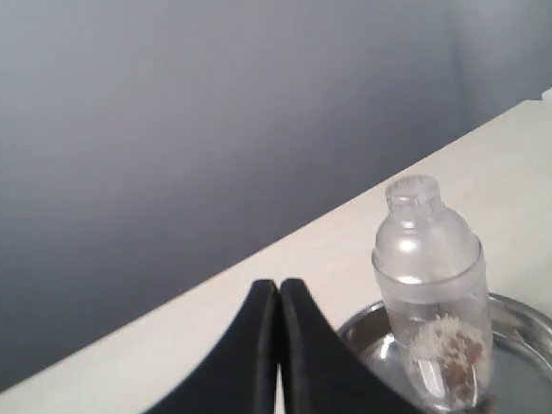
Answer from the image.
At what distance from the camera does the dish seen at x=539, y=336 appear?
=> Its depth is about 45.1 cm.
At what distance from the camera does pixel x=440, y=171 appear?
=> Its depth is about 86.0 cm.
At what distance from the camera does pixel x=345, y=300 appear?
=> Its depth is about 61.7 cm.
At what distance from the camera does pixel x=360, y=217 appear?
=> Its depth is about 79.6 cm.
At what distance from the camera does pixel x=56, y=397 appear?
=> Its depth is about 61.6 cm.
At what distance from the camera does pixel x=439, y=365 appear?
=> Its depth is about 40.4 cm.
